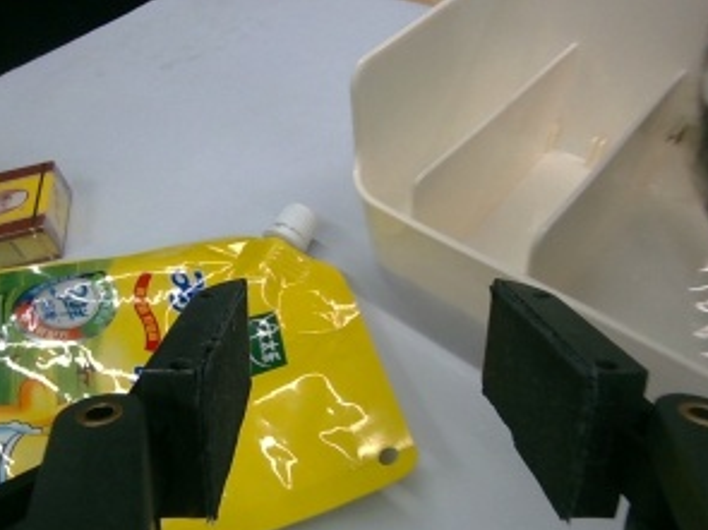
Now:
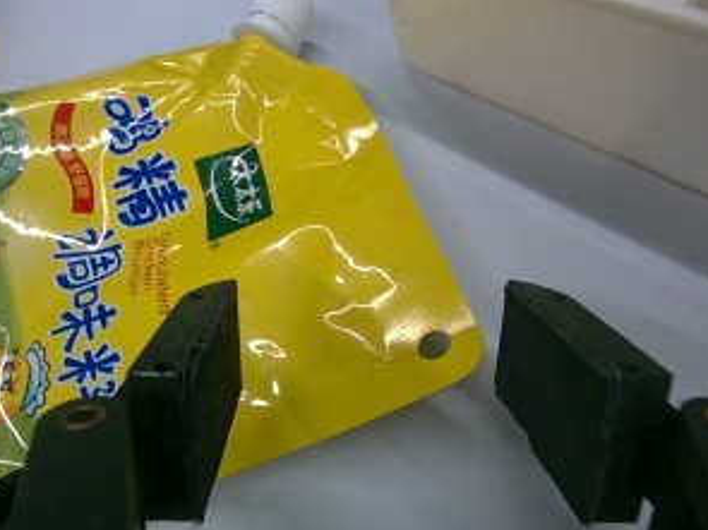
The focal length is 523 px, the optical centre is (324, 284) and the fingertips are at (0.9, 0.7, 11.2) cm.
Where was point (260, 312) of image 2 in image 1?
[278, 429]
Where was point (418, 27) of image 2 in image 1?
[386, 242]
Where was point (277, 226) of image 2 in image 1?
[290, 372]
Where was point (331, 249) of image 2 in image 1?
[326, 390]
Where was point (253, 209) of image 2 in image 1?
[273, 359]
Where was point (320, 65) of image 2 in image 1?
[320, 261]
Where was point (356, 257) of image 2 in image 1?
[342, 396]
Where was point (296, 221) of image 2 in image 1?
[303, 370]
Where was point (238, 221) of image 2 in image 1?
[263, 366]
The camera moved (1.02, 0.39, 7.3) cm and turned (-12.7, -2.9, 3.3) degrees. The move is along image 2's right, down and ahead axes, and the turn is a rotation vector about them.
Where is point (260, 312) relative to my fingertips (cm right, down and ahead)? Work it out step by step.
Match in image 1: (278, 429)
Lens distortion: small
Corrected for the turn = (278, 429) rotated by (12.7, 2.9, -3.3) degrees = (311, 311)
Disparity in x = 311 − 260 = 51 px
Pixels from centre = 311 − 324 = -13 px
Depth = (focal length × move right − pixels from centre × move ahead) / disparity = (523 × 1.02 − (-13) × 7.3) / 51 = (533.46 − (-94.9)) / 51 = 628.36 / 51 = 12.3 cm
Right of the camera = (x − centre x) × depth / focal length = (260 − 324) × 12.3 / 523 = -1.5 cm
Down from the camera = (y − centre y) × depth / focal length = (312 − 284) × 12.3 / 523 = 0.7 cm
Offset = (right, down, depth) − fingertips = (-1.5, 0.7, 12.3) − (0.9, 0.7, 11.2) = (-2.4, 0.0, 1.1) cm
Would the fingertips close on that exact spot? maybe
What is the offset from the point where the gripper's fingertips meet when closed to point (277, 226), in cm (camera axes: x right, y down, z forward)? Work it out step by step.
Match in image 1: (290, 372)
Lens distortion: small
Corrected for the turn = (290, 372) rotated by (12.7, 2.9, -3.3) degrees = (319, 256)
Disparity in x = 319 − 277 = 42 px
Pixels from centre = 319 − 324 = -5 px
Depth = (focal length × move right − pixels from centre × move ahead) / disparity = (523 × 1.02 − (-5) × 7.3) / 42 = (533.46 − (-36.5)) / 42 = 569.96 / 42 = 13.6 cm
Right of the camera = (x − centre x) × depth / focal length = (277 − 324) × 13.6 / 523 = -1.2 cm
Down from the camera = (y − centre y) × depth / focal length = (226 − 284) × 13.6 / 523 = -1.5 cm
Offset = (right, down, depth) − fingertips = (-1.2, -1.5, 13.6) − (0.9, 0.7, 11.2) = (-2.1, -2.2, 2.4) cm
Would the fingertips close on that exact spot? no
